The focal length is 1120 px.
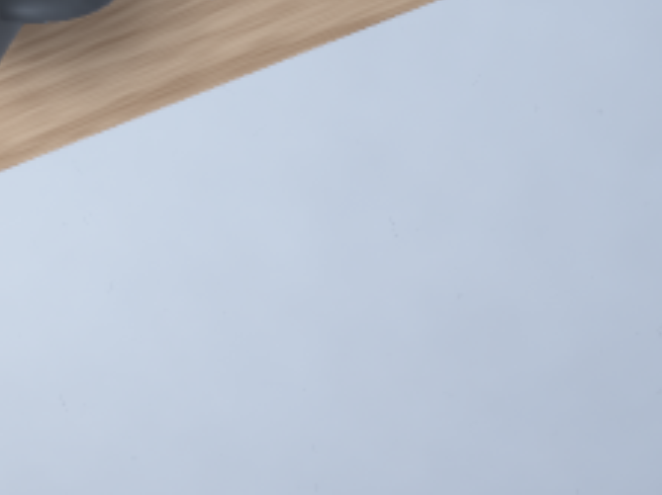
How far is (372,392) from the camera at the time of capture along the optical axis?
562mm

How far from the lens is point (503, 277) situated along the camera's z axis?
0.526m

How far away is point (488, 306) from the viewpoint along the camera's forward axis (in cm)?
53.4

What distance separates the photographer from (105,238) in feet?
1.688

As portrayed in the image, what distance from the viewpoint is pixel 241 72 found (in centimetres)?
47.2

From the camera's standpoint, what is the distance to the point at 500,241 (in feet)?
1.691

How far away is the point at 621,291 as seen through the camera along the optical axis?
530mm
